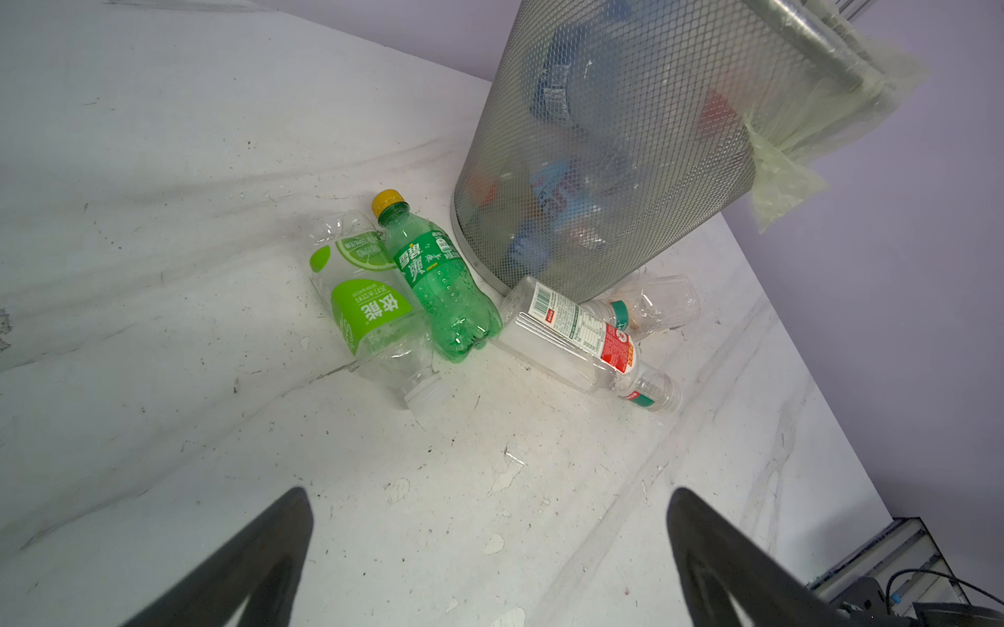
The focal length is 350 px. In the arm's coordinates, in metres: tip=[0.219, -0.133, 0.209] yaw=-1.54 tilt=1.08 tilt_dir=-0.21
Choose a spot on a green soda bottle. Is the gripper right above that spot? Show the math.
Green soda bottle: pixel (465, 316)
Where the gripper would land: (373, 534)
Offset right in the picture ≈ 0.041 m
Offset up in the picture ≈ 0.144 m
Picture right, in the arm's axes = (cos(yaw), sin(yaw)) = (cos(-1.54), sin(-1.54)) = (0.031, -1.000)
Picture up, in the arm's axes = (-sin(yaw), cos(yaw)) = (1.000, 0.031)
Move = offset right × picture right + offset up × picture up = 0.041 × (0.031, -1.000) + 0.144 × (1.000, 0.031) = (0.145, -0.037) m
Goal = tip + move = (0.219, -0.133) + (0.145, -0.037) = (0.364, -0.170) m
Length of the move = √(0.145² + (-0.037)²) = 0.150 m
Lined up (within 0.02 m)? 0.150 ≥ 0.02, so no
